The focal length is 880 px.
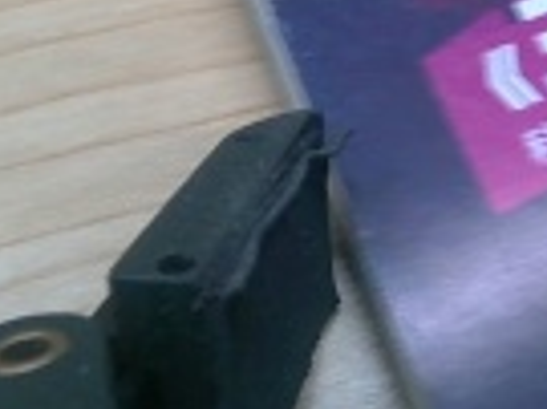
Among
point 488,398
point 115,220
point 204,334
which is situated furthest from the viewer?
point 115,220

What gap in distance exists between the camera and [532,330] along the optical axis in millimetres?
98

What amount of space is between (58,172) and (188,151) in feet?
0.05

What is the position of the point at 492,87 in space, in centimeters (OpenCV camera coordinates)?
(2.8, -1.5, 11.2)

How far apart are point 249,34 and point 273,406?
0.211 feet

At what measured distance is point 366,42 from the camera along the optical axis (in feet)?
0.38

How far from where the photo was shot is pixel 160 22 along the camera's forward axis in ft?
0.42

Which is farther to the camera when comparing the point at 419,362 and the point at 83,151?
the point at 83,151

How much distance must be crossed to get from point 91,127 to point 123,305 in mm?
56

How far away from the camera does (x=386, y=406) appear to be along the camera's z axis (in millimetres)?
105

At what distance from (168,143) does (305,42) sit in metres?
0.02

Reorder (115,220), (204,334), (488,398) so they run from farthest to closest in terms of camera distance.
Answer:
(115,220), (488,398), (204,334)

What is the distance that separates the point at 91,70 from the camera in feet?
0.41

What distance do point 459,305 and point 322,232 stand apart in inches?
0.72

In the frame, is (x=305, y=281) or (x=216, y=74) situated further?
(x=216, y=74)

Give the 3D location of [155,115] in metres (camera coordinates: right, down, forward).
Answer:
(-0.015, -0.012, 0.123)

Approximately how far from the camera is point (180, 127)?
12.2 centimetres

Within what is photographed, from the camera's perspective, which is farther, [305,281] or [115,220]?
[115,220]

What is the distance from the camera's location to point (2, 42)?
0.13 m

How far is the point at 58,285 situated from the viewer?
11.3 centimetres

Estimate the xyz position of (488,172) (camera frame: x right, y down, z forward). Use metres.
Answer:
(0.026, -0.004, 0.107)

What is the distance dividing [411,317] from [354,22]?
4.1cm

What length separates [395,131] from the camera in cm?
10.9
